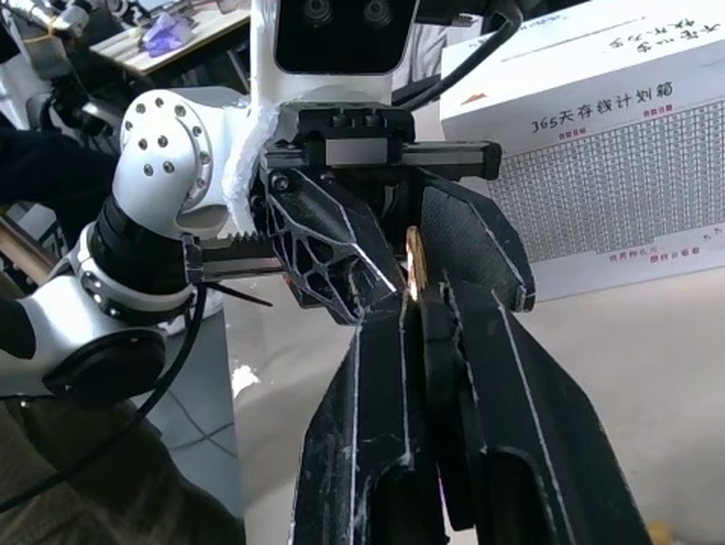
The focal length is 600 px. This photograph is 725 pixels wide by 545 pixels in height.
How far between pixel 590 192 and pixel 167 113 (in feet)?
0.775

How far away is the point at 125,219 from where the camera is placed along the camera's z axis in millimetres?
298

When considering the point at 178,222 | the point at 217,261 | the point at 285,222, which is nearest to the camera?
the point at 285,222

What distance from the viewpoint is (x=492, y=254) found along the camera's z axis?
13.7 centimetres

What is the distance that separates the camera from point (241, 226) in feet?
0.633

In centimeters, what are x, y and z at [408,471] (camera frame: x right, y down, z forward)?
(0.5, 2.0, 6.1)

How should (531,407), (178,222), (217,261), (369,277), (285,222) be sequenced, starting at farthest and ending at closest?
1. (178,222)
2. (217,261)
3. (285,222)
4. (369,277)
5. (531,407)

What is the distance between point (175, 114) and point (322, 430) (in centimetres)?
23.3

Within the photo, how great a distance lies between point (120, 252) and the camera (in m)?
0.309

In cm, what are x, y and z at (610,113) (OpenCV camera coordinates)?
(13.4, -8.6, 32.2)

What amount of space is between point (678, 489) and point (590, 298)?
0.144 meters

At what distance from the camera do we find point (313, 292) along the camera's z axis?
168 millimetres

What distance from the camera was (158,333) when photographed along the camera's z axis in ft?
1.184

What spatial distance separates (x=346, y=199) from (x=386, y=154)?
0.100 feet

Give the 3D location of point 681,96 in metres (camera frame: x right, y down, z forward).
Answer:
(0.166, -0.091, 0.308)

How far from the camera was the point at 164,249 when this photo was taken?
1.020 ft

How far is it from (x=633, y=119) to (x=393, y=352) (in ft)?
0.978

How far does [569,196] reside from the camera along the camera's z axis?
1.158 ft

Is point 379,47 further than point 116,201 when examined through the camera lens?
No

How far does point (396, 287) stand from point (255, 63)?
10.3cm

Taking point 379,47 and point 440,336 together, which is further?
point 379,47

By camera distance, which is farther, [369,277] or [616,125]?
[616,125]

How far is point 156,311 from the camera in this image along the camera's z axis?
342mm
